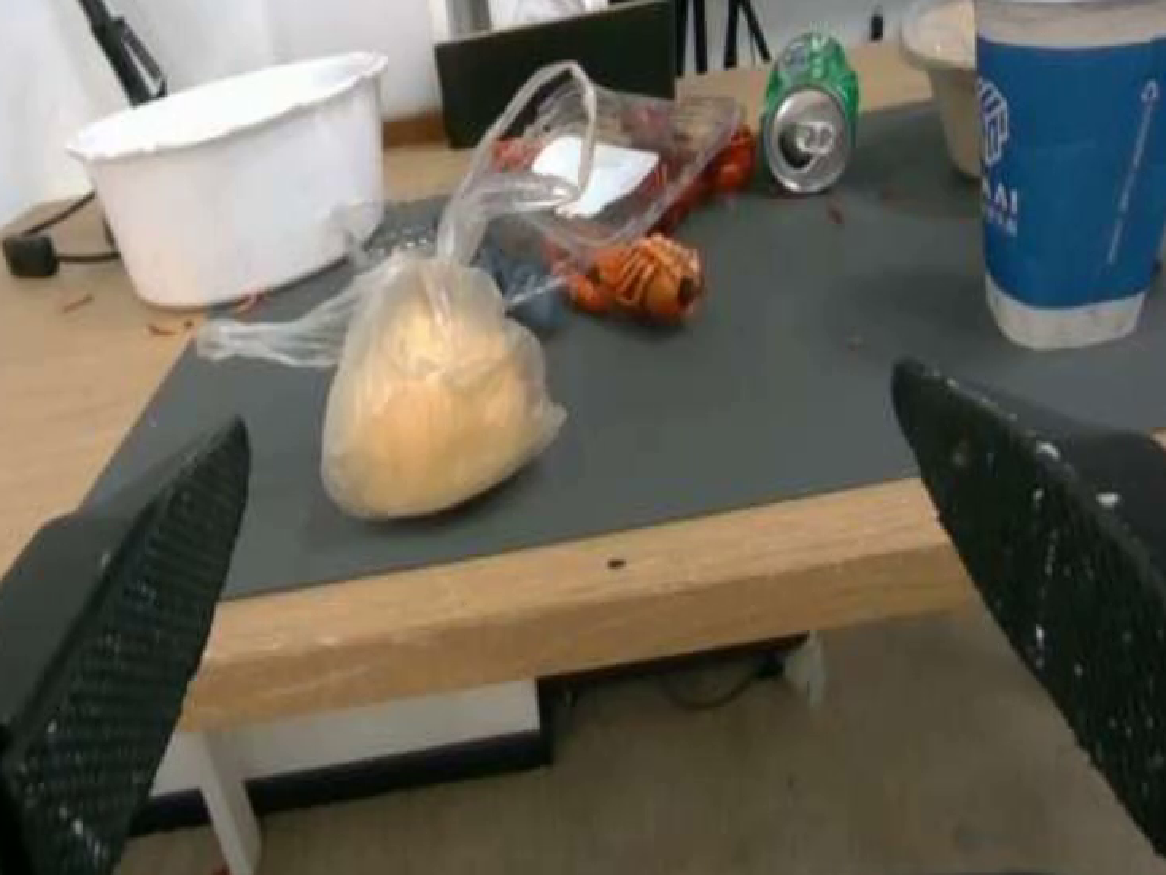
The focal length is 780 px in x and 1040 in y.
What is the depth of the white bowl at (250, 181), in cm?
50.8
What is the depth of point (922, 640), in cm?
128.1
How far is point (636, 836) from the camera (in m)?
1.110
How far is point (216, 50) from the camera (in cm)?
83.9
